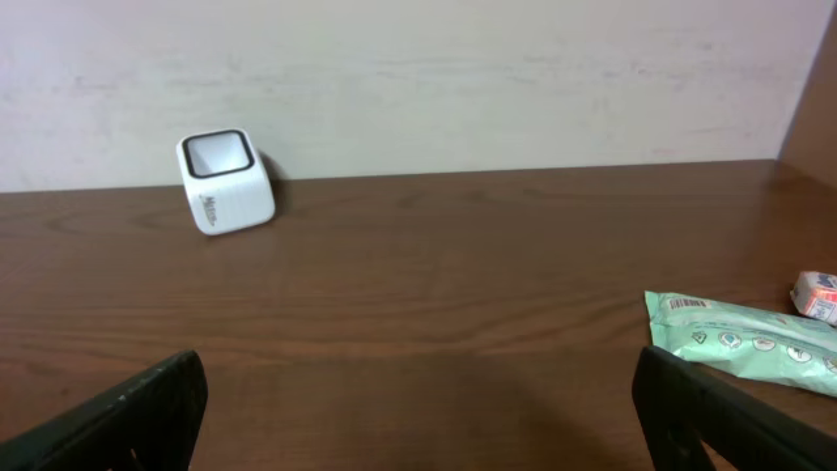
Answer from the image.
**tcp to the mint packet @ (765, 346) along the approach axis, how far
Round it.**
16 cm

**Should the TCP slide left or right to align with the mint packet @ (765, 346)?**
right

